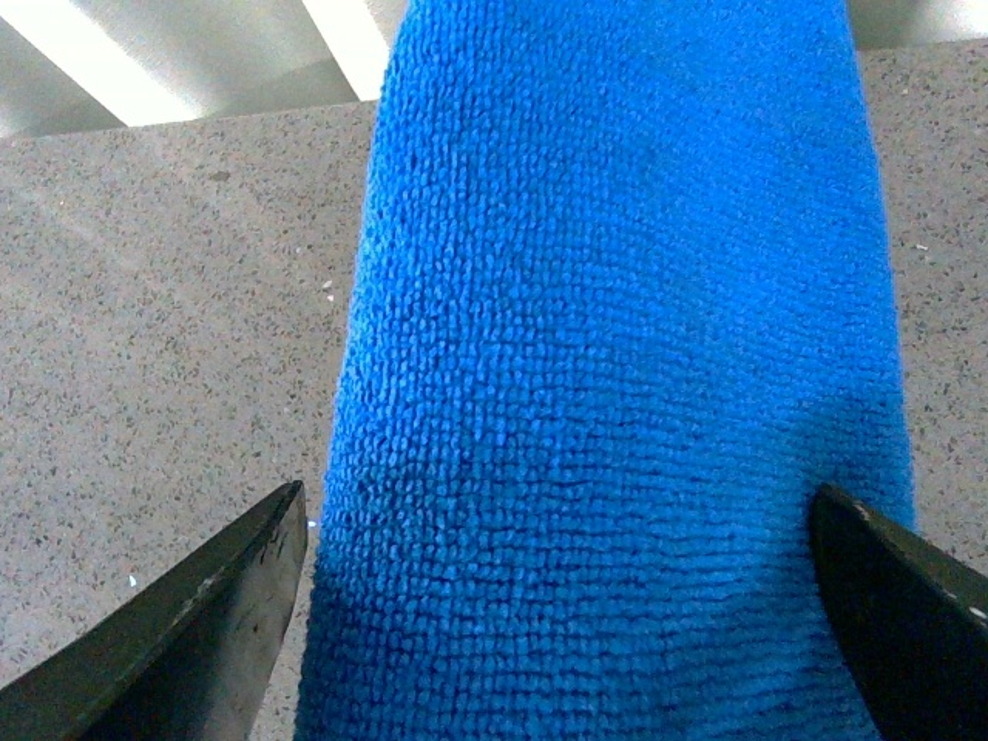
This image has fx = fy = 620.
wrist-cam fingertip alignment to the blue towel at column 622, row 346 (millimeters; count right and up as positive) ... [10, 29]
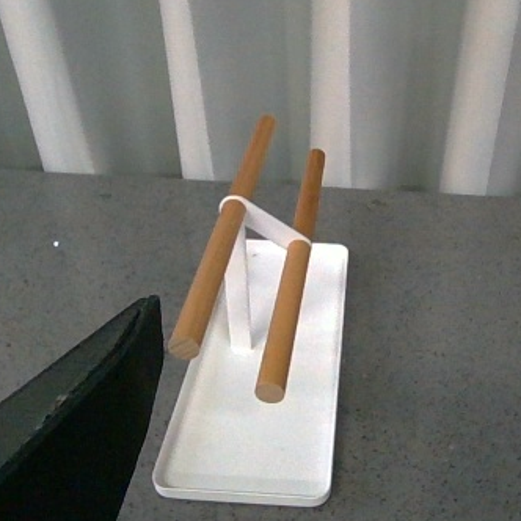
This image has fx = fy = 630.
wrist-cam fingertip alignment to the white tray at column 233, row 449 (millimeters; positive means right and up) ... [-88, -276]
